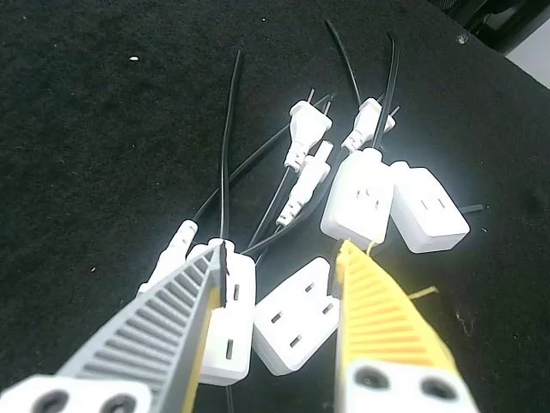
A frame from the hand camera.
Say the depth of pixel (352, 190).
about 0.208 m
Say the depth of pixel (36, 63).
about 0.202 m
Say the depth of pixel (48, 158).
about 0.182 m
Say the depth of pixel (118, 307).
about 0.164 m
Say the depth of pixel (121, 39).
about 0.228 m
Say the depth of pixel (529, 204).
about 0.287 m
